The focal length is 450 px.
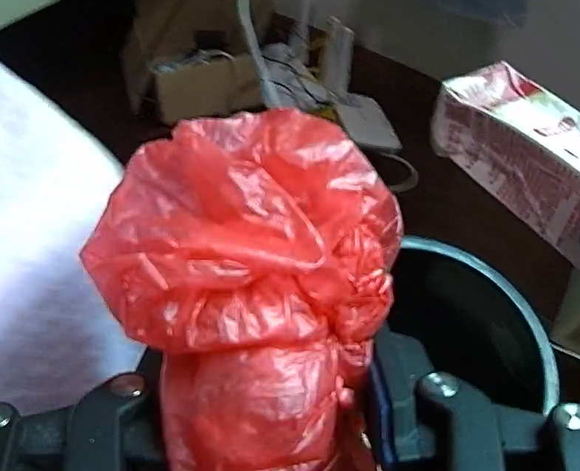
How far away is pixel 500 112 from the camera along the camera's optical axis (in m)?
0.157

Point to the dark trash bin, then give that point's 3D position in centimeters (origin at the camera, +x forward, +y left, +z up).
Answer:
(480, 332), at (40.1, -18.2, -9.6)

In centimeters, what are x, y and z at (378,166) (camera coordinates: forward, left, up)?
(78.2, -15.7, 12.1)

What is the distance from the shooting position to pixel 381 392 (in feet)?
0.268

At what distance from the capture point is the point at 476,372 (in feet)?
1.389

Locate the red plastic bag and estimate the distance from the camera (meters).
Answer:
(256, 273), 0.079 meters

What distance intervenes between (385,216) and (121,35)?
103.7cm

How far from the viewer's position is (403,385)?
8.2 centimetres

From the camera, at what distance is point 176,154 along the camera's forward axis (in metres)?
0.086

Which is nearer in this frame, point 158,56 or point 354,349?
point 354,349

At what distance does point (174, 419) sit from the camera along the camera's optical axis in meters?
0.075

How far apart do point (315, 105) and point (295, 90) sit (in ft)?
0.195

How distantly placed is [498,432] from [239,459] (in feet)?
0.145

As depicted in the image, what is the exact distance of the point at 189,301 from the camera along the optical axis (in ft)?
0.250

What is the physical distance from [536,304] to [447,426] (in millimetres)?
671

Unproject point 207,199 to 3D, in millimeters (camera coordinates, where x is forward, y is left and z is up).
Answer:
(82, 15, 7)

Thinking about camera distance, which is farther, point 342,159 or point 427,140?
point 427,140

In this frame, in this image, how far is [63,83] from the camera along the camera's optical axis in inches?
34.51

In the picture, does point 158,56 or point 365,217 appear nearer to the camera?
point 365,217
